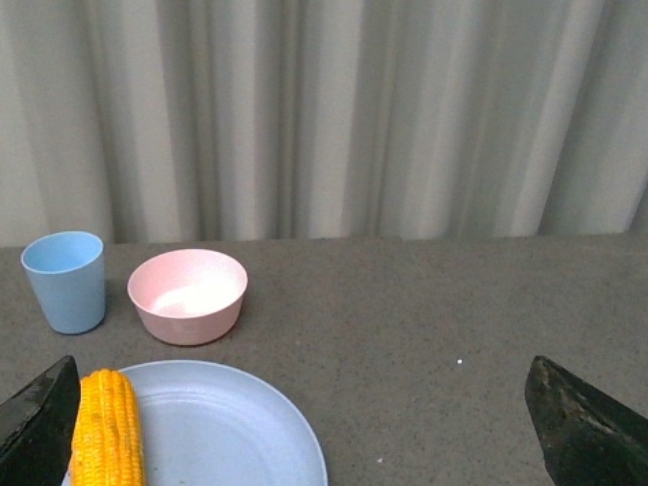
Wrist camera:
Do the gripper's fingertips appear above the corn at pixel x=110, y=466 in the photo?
yes
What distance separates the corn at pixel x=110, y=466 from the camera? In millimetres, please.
352
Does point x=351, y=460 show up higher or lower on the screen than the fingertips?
lower
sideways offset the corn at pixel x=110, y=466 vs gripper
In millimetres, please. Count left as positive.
97
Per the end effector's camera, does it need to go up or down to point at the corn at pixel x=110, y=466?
down
